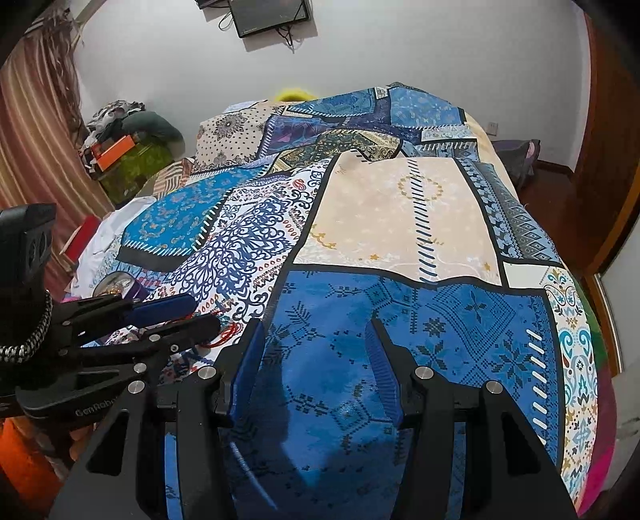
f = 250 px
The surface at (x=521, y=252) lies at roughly 6.3 inches from the camera.
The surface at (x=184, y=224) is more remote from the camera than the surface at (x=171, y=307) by 6.8 inches.
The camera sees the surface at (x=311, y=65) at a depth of 41.0 inches.
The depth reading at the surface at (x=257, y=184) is 13.4 inches.
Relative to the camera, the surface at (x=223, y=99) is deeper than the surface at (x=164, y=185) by 10.8 inches.
